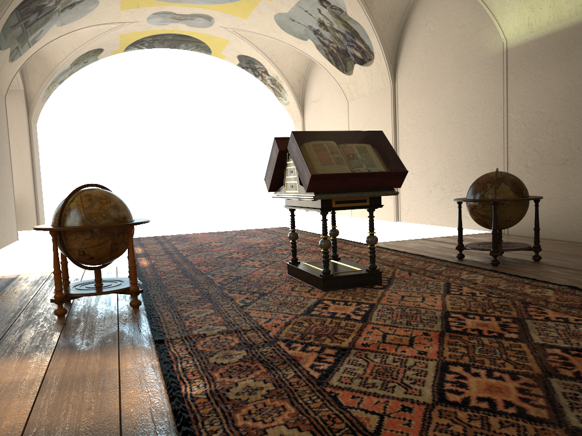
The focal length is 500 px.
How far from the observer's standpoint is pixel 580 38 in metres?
9.19

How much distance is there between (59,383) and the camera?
3578mm

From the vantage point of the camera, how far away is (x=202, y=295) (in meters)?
6.15

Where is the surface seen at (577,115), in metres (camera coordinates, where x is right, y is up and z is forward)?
(5.32, 2.10, 9.38)

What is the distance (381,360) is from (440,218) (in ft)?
34.9

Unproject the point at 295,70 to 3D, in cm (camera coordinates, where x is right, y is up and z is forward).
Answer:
(21, 675, 2158)

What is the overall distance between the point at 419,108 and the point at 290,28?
19.2 ft

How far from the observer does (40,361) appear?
4068 millimetres

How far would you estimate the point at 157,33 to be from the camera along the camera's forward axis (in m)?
19.8

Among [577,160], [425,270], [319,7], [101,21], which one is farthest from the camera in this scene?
[101,21]

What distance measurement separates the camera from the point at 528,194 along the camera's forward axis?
297 inches

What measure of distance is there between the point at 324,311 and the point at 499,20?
8.82 m

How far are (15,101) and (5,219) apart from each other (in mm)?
7123

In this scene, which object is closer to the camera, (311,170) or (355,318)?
(355,318)

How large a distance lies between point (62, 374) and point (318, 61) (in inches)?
647

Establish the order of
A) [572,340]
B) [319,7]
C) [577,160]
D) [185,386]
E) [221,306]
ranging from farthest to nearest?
1. [319,7]
2. [577,160]
3. [221,306]
4. [572,340]
5. [185,386]

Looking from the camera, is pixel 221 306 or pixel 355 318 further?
pixel 221 306

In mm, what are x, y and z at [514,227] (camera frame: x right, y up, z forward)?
(4906, 3, 11054)

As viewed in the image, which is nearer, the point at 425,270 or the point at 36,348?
the point at 36,348

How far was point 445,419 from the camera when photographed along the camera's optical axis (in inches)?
108

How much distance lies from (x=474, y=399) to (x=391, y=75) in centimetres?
1371

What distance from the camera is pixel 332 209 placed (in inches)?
236

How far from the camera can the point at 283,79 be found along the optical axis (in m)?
21.7
